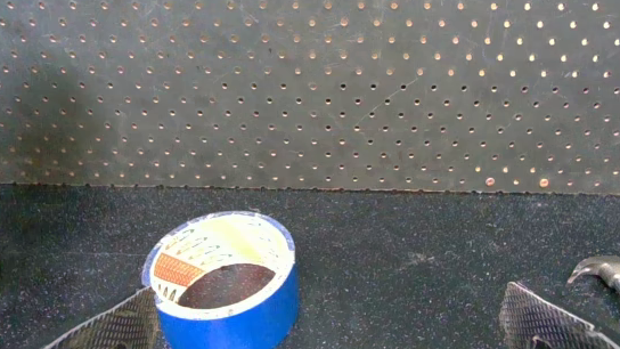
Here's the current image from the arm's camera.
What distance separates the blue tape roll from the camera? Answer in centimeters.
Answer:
I'd say 27.2 centimeters.
